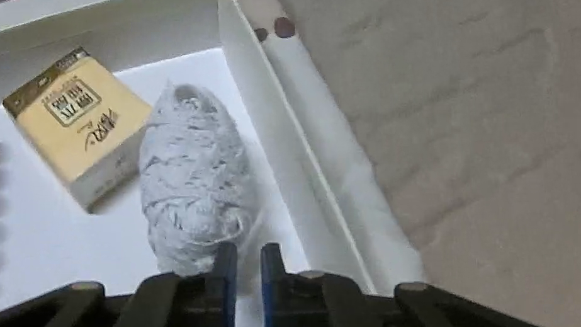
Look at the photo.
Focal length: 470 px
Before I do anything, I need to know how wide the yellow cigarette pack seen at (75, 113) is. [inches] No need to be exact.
I'd say 2 in.
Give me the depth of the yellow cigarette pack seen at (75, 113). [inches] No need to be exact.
Roughly 8 in from the viewpoint.
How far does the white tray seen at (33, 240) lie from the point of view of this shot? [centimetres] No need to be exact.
Roughly 20 cm from the viewpoint.
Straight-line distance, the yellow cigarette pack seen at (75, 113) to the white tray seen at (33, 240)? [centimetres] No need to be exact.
They're about 6 cm apart.
